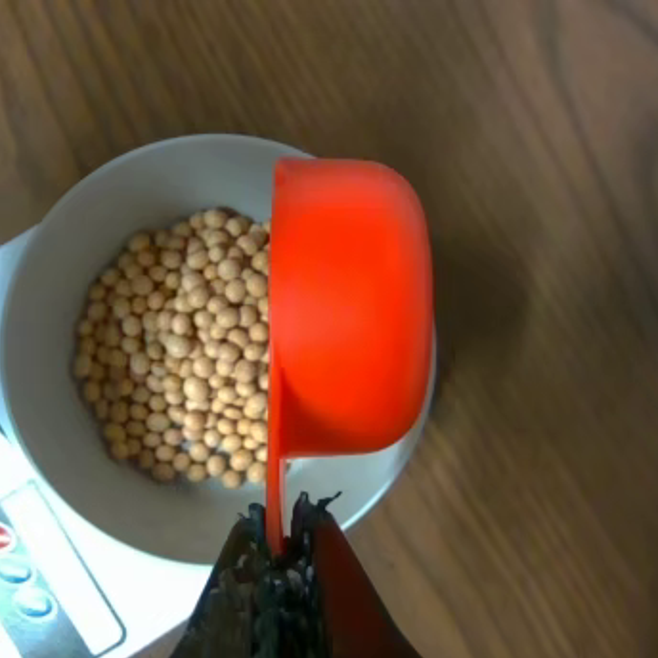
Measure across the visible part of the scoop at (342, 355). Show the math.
Actual span ≈ 2.9 cm
Opposite edges: (269, 355), (430, 356)
Span in pixels = sqrt((430 - 269)^2 + (356 - 355)^2) = 161 px
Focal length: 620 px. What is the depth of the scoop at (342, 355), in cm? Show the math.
Depth = focal length * actual span / span in pixels = 620 * 2.9 / 161 = 11.2 cm
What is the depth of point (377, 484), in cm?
17.4
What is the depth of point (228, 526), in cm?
18.7
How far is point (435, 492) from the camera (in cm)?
25.7
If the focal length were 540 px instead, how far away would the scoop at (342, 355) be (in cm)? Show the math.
Depth = focal length * actual span / span in pixels = 540 * 2.9 / 161 = 9.7 cm
